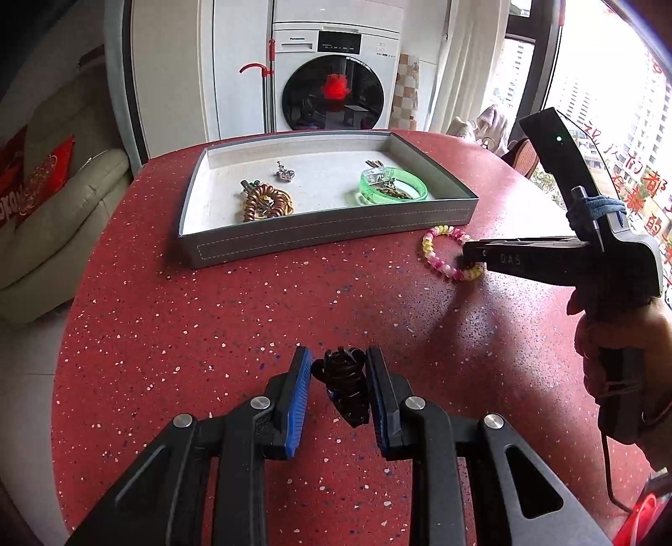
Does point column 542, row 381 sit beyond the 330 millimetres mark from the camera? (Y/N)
N
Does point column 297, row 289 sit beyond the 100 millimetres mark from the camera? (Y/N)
Y
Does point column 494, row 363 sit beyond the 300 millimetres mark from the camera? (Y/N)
N
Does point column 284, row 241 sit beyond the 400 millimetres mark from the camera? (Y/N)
N
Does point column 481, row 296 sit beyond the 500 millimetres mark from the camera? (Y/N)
N
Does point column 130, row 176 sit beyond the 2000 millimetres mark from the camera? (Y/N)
N
